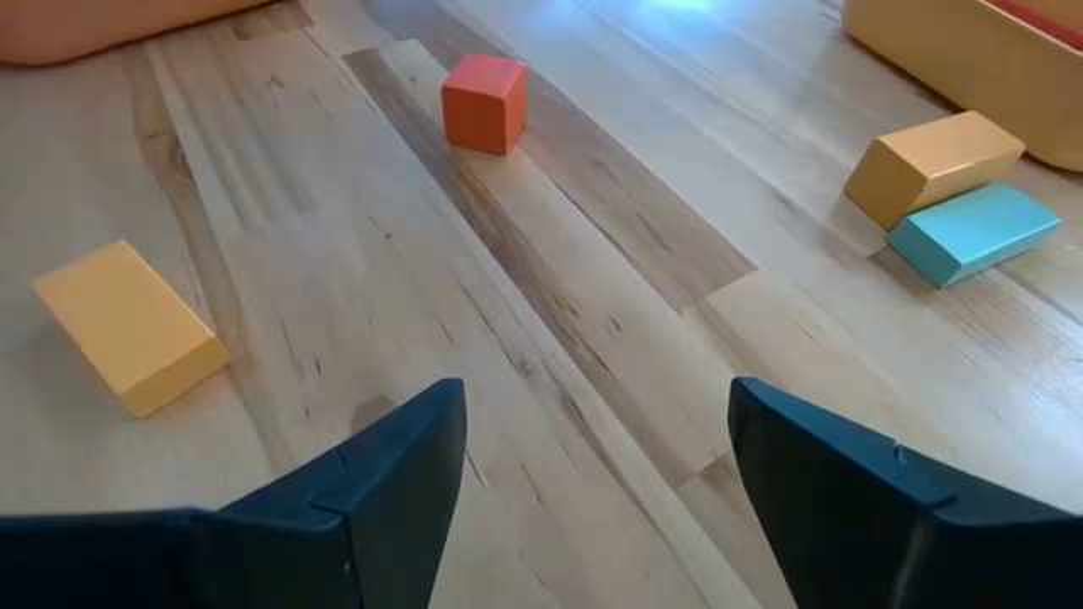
Measure the width of the orange block at pixel (483, 92) from the image. Roughly is fine.
4 cm

The orange block at pixel (483, 92) or the yellow block at pixel (153, 349): which one is farther away from the camera?
the orange block

